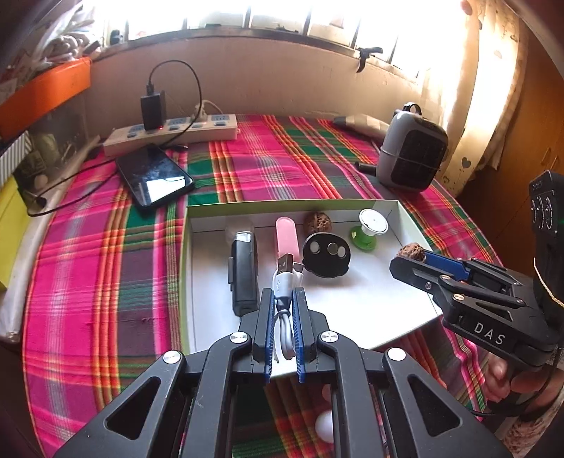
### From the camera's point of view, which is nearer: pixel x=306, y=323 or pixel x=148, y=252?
Pixel x=306, y=323.

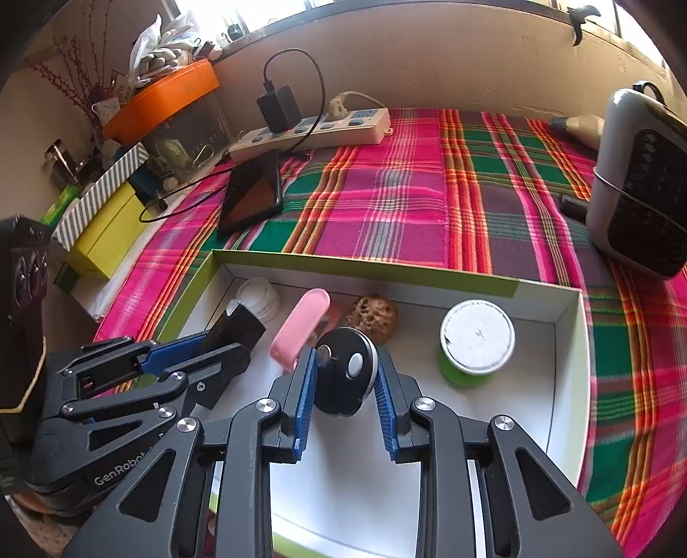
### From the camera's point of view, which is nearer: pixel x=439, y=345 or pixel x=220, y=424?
Pixel x=220, y=424.

